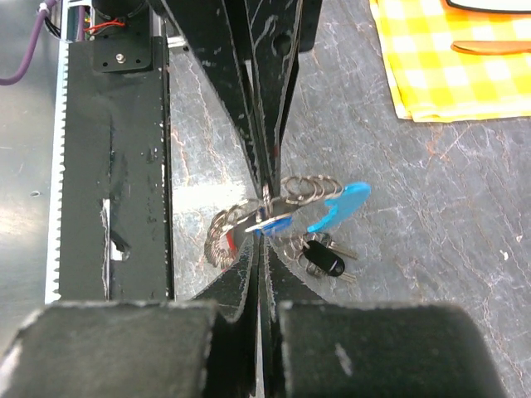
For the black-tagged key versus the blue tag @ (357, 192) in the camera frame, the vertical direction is down.
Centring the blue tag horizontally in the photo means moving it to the left.
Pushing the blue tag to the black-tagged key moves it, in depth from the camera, farther
